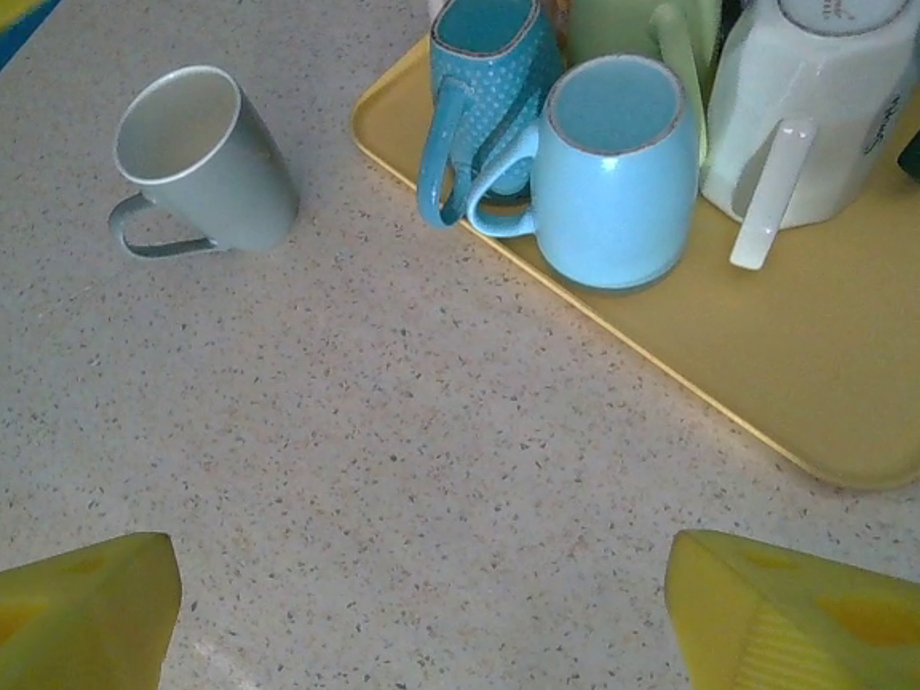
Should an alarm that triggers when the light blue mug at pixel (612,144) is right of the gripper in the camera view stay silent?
No
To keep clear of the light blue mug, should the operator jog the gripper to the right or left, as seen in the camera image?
Left
